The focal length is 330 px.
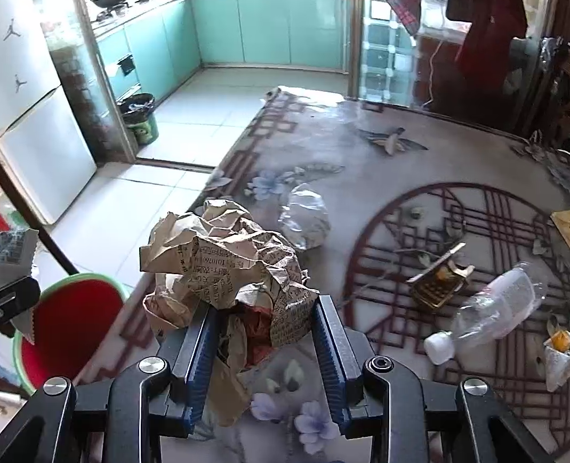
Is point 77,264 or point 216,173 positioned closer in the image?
point 216,173

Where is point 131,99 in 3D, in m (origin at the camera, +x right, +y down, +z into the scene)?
(-0.984, -0.847, 1.821)

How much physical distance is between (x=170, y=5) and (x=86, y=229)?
1.80 m

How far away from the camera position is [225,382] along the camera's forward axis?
11.3 cm

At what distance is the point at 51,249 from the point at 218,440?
1.921 feet

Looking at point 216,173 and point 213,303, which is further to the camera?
point 216,173

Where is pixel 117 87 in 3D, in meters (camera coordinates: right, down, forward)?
(-1.075, -0.924, 1.767)

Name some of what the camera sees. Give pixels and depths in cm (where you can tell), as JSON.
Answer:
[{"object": "brown box", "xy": [438, 281], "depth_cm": 35.3}, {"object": "small wrapper", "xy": [558, 353]}, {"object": "clear bottle", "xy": [488, 313]}, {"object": "patterned tablecloth", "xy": [430, 185], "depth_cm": 47.9}, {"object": "crumpled clear plastic wad", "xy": [304, 222]}]

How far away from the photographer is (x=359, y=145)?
1.793 ft

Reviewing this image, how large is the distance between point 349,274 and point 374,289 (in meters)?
0.04

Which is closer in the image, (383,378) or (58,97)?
(383,378)

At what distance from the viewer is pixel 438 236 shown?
1.358ft

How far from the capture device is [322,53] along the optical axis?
2.33 metres

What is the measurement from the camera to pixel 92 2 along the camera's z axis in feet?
5.48

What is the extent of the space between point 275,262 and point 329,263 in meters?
0.28

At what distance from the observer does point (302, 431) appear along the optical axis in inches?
10.62

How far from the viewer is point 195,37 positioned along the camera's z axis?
2428 millimetres

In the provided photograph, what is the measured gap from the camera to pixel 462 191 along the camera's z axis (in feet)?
1.54
